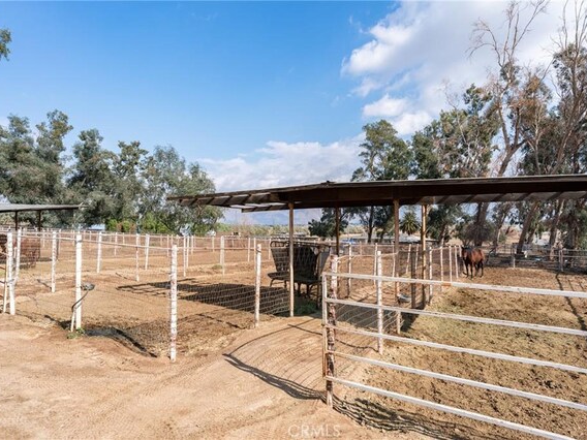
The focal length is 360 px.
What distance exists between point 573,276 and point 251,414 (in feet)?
54.2

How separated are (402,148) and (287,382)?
31.3 metres

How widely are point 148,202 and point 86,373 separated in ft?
130

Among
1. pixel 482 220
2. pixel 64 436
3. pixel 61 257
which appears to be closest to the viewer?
pixel 64 436

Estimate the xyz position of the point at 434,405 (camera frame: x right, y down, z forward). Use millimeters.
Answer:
(1195, 1570, 2995)

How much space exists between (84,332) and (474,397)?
5.96 metres

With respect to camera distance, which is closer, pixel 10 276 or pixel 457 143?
pixel 10 276

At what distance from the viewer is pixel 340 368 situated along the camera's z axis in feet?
14.4

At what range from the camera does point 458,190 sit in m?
6.45

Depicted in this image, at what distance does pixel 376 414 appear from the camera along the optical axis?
349 centimetres

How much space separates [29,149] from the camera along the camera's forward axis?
30.9 m

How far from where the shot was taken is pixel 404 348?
5556mm

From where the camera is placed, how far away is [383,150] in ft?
109

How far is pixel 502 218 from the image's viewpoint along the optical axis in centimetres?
2893

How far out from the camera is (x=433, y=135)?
3257 cm

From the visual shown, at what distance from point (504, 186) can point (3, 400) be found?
719 centimetres

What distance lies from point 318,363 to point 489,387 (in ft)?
7.48

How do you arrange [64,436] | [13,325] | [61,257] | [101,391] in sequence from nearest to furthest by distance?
[64,436]
[101,391]
[13,325]
[61,257]

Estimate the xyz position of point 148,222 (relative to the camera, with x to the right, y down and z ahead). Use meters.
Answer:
(-15.61, 0.28, 39.04)

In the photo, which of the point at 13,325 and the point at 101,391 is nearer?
the point at 101,391

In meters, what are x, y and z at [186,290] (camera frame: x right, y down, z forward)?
(-3.21, 2.13, 10.87)

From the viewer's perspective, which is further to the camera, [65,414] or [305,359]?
[305,359]

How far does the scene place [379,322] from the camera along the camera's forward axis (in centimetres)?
513
